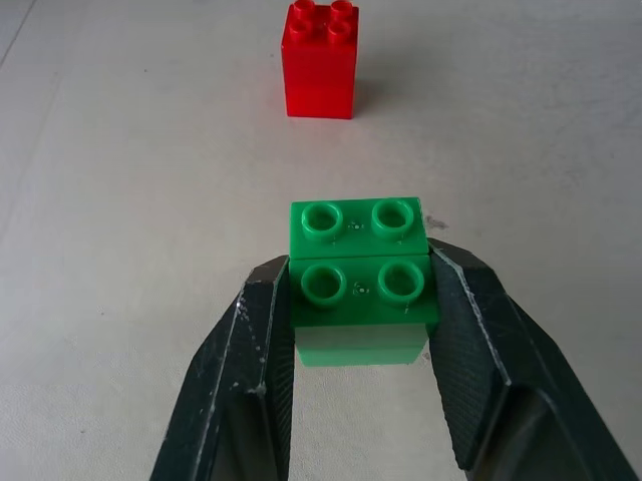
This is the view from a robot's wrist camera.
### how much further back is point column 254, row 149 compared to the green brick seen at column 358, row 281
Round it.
3 inches

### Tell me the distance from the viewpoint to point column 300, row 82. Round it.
7 inches

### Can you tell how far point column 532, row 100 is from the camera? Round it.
7 inches

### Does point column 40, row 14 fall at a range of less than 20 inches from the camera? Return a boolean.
true

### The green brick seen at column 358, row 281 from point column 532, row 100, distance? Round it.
6 inches

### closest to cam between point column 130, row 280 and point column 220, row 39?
point column 130, row 280

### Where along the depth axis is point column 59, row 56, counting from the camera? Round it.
8 inches

